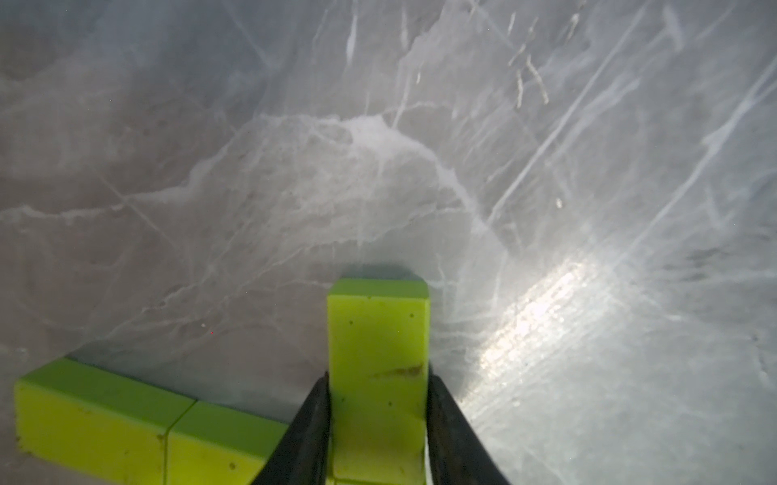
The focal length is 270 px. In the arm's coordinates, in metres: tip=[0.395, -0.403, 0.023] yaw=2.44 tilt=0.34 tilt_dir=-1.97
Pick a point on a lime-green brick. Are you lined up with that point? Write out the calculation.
Lime-green brick: at (378, 327)
Where the gripper would land: (379, 392)
Gap right in the picture ≈ 0.001 m
Gap up in the picture ≈ 0.028 m
Picture right, in the arm's axes = (cos(yaw), sin(yaw)) = (cos(2.44), sin(2.44)) = (-0.764, 0.645)
Picture up, in the arm's axes = (-sin(yaw), cos(yaw)) = (-0.645, -0.764)
Move = gap right * picture right + gap up * picture up = 0.001 * (-0.764, 0.645) + 0.028 * (-0.645, -0.764) = (-0.019, -0.021) m
Target = tip + move = (0.395, -0.403) + (-0.019, -0.021) = (0.376, -0.424) m
Distance to move = sqrt((-0.019)^2 + (-0.021)^2) = 0.028 m
Lined up (within 0.02 m)? 0.028 >= 0.02, so no
